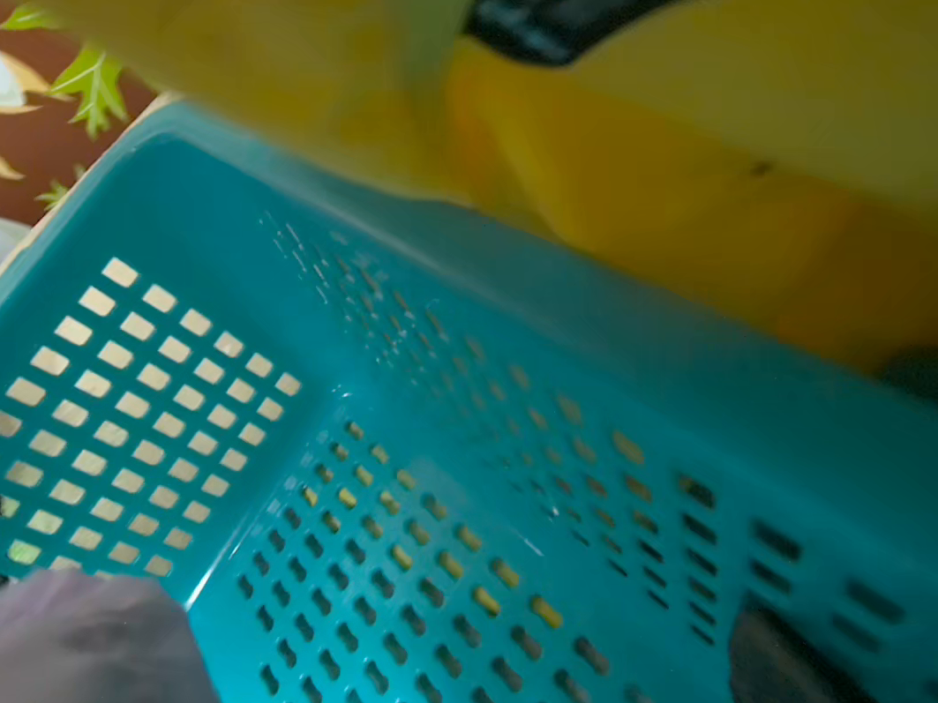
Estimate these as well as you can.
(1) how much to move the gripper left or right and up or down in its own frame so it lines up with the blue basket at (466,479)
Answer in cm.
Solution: right by 0.8 cm / down by 4.2 cm
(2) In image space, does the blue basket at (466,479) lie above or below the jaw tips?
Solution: above
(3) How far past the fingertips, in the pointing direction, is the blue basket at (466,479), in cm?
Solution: 8.4 cm
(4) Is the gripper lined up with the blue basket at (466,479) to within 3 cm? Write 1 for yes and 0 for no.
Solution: 0
